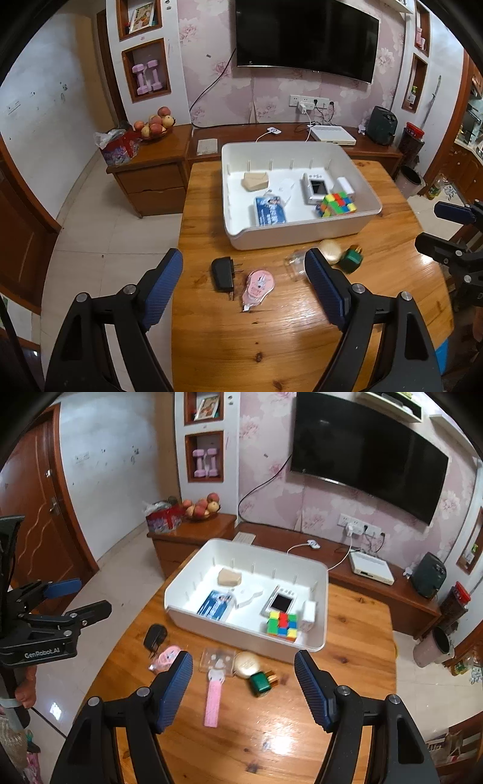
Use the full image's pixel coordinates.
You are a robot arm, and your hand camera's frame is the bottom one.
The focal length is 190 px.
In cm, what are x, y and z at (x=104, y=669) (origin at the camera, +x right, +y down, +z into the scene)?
(-30.4, 14.1, 30.3)

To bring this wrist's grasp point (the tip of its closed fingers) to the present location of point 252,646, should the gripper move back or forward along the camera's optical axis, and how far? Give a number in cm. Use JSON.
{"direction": "forward", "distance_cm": 19.8}

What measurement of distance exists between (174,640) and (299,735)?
0.304 metres

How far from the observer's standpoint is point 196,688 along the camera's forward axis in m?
0.304

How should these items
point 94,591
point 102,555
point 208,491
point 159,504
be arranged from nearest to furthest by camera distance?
point 159,504 → point 208,491 → point 94,591 → point 102,555

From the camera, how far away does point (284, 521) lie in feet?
4.019

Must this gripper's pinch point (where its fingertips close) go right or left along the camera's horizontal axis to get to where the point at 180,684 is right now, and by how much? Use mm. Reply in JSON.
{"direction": "left", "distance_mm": 36}

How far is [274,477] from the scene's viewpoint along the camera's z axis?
3.270 feet

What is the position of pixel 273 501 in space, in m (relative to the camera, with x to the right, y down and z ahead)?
(0.199, -0.713, 1.129)

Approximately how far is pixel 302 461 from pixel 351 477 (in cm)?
31.1

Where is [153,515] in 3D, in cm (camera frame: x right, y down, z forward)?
(-52.3, -51.4, 88.8)

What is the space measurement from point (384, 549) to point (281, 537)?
0.807 meters

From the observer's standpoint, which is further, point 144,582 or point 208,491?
point 144,582

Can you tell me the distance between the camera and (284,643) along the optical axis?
0.281 metres

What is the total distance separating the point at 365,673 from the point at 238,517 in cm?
128.9

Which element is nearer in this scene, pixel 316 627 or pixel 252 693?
pixel 252 693

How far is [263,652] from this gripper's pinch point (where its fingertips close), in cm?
21.4

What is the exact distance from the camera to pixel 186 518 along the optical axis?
3.528 ft

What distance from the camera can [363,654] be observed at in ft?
1.151

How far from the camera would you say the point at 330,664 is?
33.8 cm

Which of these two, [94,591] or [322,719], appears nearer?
[322,719]

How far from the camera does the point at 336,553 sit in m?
1.099

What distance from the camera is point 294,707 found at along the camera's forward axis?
287mm

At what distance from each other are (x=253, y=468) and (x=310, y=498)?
0.421m

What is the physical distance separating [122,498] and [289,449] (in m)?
1.803

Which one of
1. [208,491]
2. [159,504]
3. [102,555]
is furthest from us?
[102,555]

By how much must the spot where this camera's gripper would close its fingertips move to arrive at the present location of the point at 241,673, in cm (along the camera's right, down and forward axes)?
(-0.6, 8.6, 18.4)
